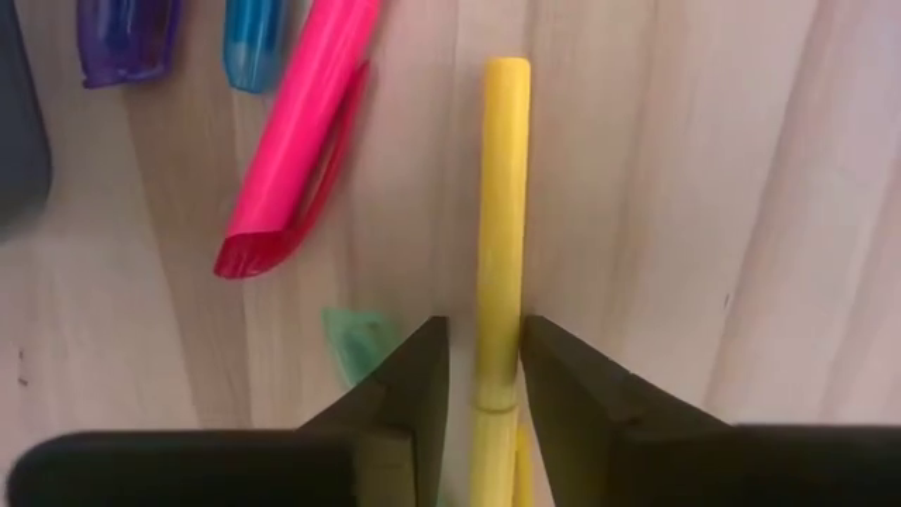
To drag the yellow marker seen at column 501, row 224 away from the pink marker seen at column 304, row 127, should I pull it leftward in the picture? no
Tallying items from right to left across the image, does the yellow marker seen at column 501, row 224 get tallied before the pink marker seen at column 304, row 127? yes
